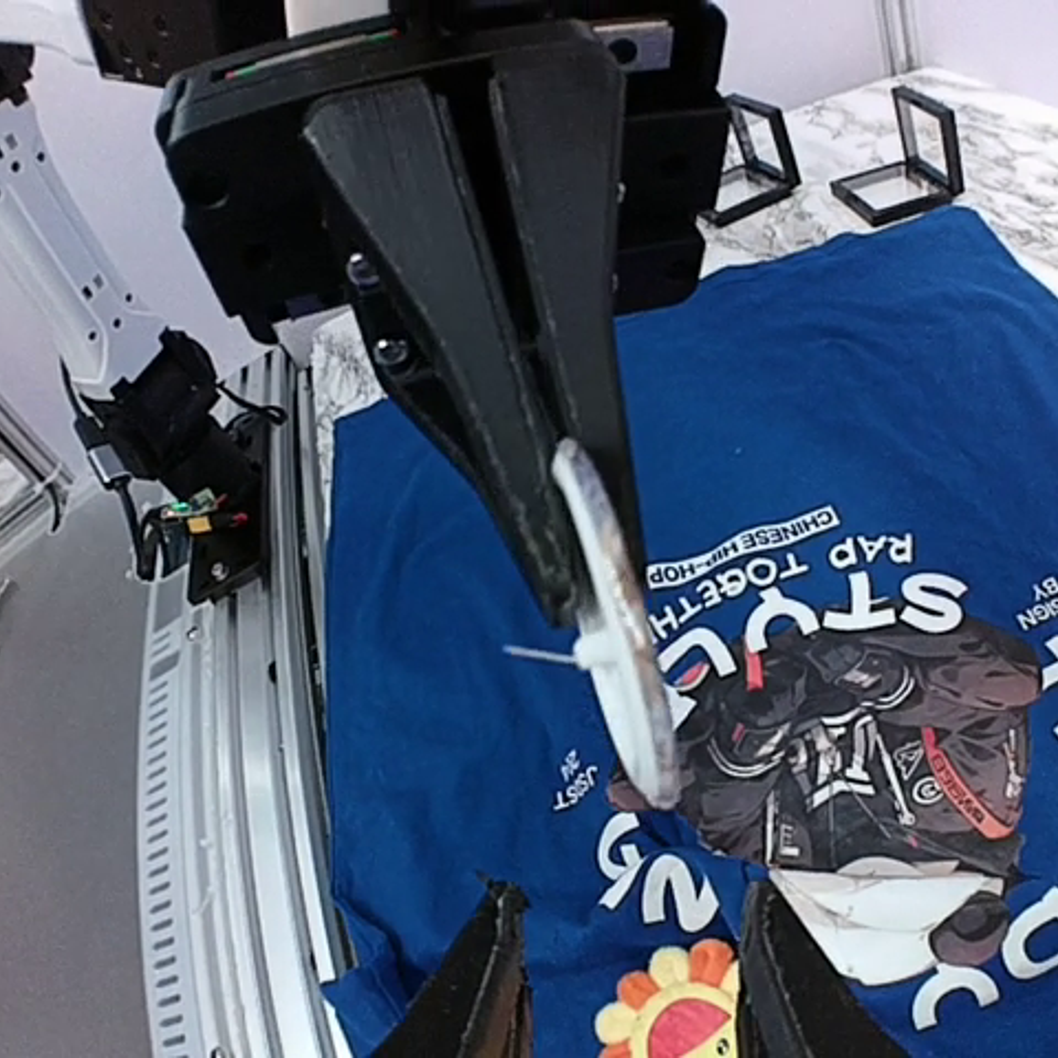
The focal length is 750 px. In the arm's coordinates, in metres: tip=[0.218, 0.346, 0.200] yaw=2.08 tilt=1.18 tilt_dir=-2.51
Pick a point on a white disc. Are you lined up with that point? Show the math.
White disc: pixel (613, 651)
Where the gripper would land if it went straight down: (776, 1003)
Offset right in the image ≈ 0.010 m (as if seen from straight overhead; perspective puts the point's pixel left of the landing spot)
Offset up in the image ≈ 0.018 m
Image right, in the arm's axes = (cos(yaw), sin(yaw)) = (cos(2.08), sin(2.08)) = (-0.487, 0.873)
Image up, in the arm's axes = (-sin(yaw), cos(yaw)) = (-0.873, -0.487)
Move = offset right * image right + offset up * image up = 0.010 * (-0.487, 0.873) + 0.018 * (-0.873, -0.487) = (-0.021, 0.000) m
Goal = tip + move = (0.218, 0.346) + (-0.021, 0.000) = (0.197, 0.346) m
Distance to move = sqrt((-0.021)^2 + 0.000^2) = 0.021 m
Lined up (within 0.02 m)? 0.021 >= 0.02, so no
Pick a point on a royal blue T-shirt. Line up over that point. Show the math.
Royal blue T-shirt: pixel (986, 644)
Where the gripper would land if it went straight down: (776, 1003)
Offset right in the image ≈ 0.100 m
Offset up in the image ≈ 0.123 m
Image right, in the arm's axes = (cos(yaw), sin(yaw)) = (cos(2.08), sin(2.08)) = (-0.487, 0.873)
Image up, in the arm's axes = (-sin(yaw), cos(yaw)) = (-0.873, -0.487)
Move = offset right * image right + offset up * image up = 0.100 * (-0.487, 0.873) + 0.123 * (-0.873, -0.487) = (-0.156, 0.027) m
Goal = tip + move = (0.218, 0.346) + (-0.156, 0.027) = (0.062, 0.373) m
Distance to move = sqrt((-0.156)^2 + 0.027^2) = 0.158 m
Lined up already (within 0.02 m)? 0.158 >= 0.02, so no
